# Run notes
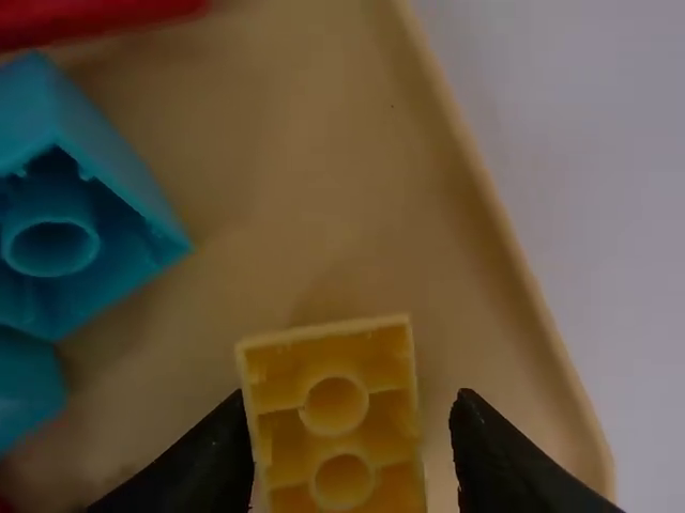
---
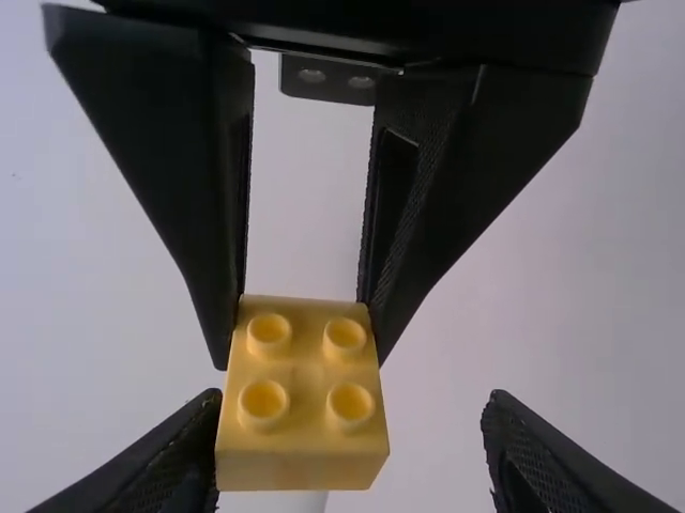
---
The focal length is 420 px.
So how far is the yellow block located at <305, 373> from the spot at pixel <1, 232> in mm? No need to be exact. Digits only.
460

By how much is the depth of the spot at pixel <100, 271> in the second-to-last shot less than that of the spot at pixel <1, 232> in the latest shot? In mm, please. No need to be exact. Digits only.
321

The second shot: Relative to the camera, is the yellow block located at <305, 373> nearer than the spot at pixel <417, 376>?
yes

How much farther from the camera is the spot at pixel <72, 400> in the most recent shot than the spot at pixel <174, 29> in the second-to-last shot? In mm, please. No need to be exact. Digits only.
331

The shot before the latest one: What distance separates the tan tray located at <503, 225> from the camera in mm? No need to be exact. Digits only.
99

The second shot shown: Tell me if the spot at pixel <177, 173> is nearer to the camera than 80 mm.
yes

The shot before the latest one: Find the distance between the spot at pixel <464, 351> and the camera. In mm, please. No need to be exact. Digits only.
106

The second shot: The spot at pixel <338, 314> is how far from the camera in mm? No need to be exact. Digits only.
95

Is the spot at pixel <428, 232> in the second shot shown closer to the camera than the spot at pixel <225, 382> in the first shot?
yes

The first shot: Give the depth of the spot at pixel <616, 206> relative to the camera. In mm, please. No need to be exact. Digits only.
111

